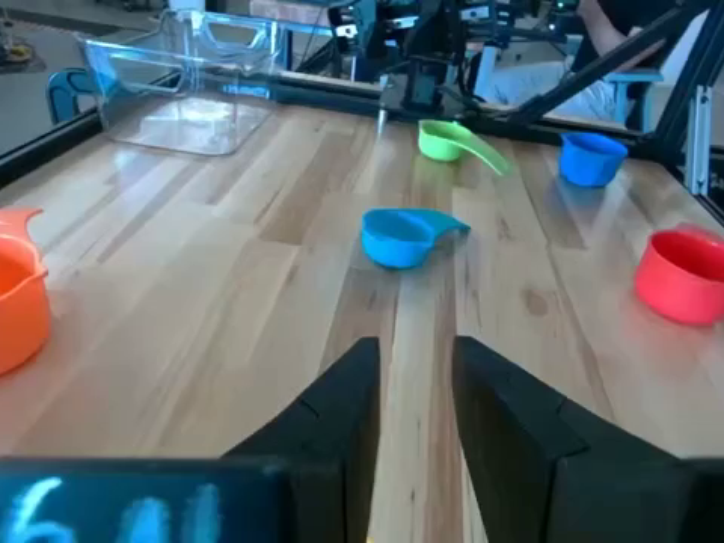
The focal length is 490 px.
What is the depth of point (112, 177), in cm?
47.5
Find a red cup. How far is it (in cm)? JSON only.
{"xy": [700, 291], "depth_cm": 36.5}
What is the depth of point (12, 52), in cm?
342.6
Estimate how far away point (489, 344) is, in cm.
34.4
